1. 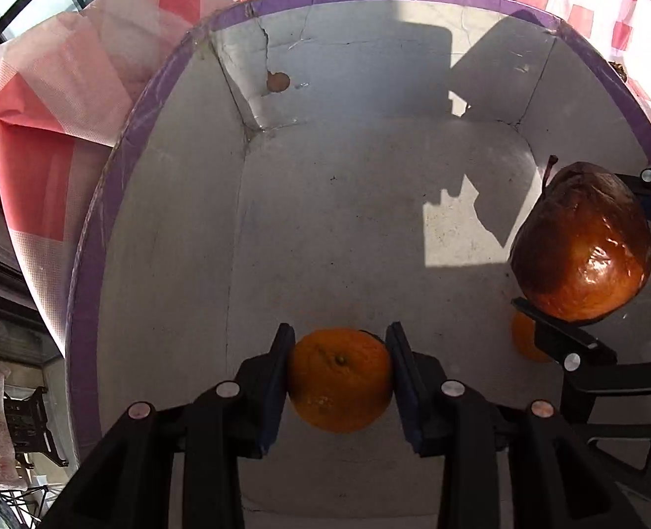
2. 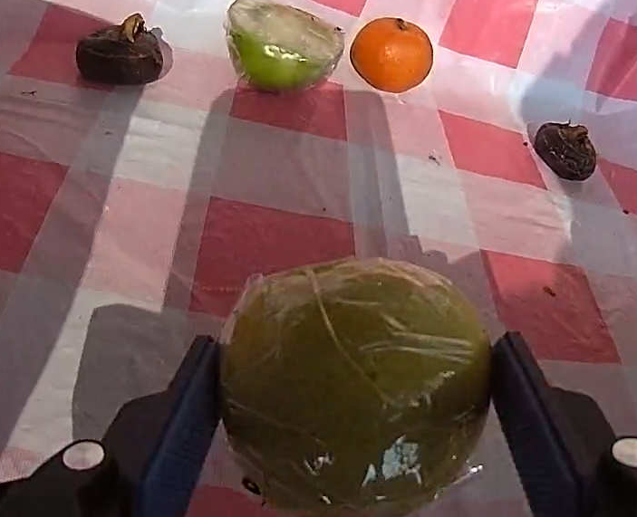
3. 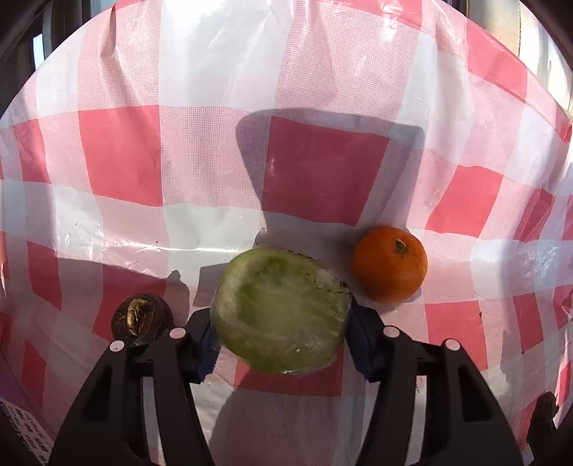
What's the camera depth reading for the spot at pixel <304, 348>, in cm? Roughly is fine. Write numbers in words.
Eight centimetres.
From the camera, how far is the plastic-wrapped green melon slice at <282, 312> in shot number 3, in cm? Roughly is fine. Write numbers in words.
Nine centimetres.
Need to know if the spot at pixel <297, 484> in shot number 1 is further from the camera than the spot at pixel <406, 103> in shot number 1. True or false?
False.
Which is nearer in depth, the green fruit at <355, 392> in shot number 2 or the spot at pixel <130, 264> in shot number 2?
The green fruit at <355, 392> in shot number 2.
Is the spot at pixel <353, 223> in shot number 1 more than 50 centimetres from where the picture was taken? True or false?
False.
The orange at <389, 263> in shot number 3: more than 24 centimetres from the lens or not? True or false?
False.
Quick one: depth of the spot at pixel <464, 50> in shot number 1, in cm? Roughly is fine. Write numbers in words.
Sixteen centimetres.
